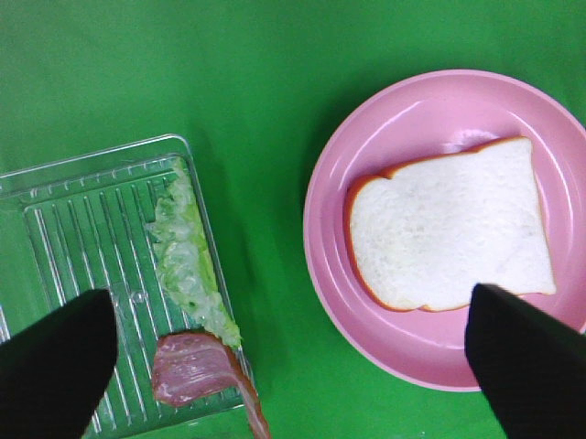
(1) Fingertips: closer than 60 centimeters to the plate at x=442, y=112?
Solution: Yep
